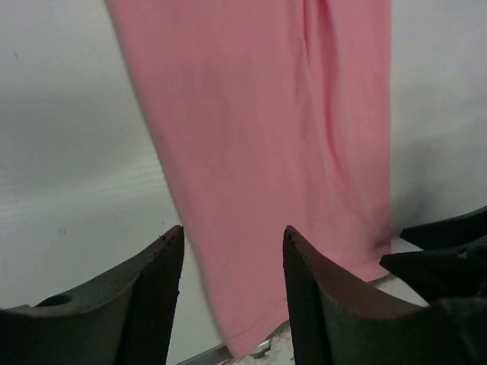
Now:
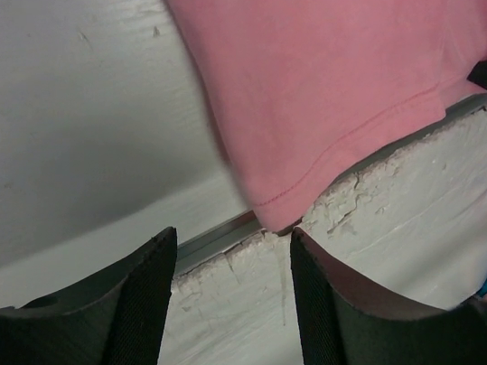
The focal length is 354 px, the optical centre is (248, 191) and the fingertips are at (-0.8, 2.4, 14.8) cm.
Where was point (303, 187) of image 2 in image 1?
[256, 329]
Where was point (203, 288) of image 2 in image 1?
out of view
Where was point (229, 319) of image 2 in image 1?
out of view
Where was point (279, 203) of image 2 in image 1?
[241, 339]
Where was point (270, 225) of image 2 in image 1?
[239, 354]
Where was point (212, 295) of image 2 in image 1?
out of view
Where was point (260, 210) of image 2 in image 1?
[230, 342]
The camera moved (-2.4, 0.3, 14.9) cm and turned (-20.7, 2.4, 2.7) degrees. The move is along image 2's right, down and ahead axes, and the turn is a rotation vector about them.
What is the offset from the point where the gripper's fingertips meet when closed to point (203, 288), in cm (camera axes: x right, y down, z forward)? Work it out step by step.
Same point in image 1: out of view, so can't triangulate
Depth by eye ≈ 20.7 cm
Right of the camera = (x − centre x) × depth ÷ focal length = (203 − 248) × 20.7 ÷ 354 = -2.6 cm
Down from the camera = (y − centre y) × depth ÷ focal length = (288 − 191) × 20.7 ÷ 354 = 5.7 cm
From the fingertips = (right, down, depth) − fingertips = (-2.6, 5.7, 20.7) − (-0.8, 2.4, 14.8) = (-1.8, 3.3, 5.9) cm
If I closed now, would that point be between the fingertips? no
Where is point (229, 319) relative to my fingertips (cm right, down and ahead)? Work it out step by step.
Same point in image 1: out of view, so can't triangulate
Depth by eye ≈ 24.6 cm
Right of the camera = (x − centre x) × depth ÷ focal length = (229 − 248) × 24.6 ÷ 354 = -1.3 cm
Down from the camera = (y − centre y) × depth ÷ focal length = (319 − 191) × 24.6 ÷ 354 = 8.9 cm
From the fingertips = (right, down, depth) − fingertips = (-1.3, 8.9, 24.6) − (-0.8, 2.4, 14.8) = (-0.5, 6.5, 9.8) cm
If I closed now, would that point be between the fingertips? no
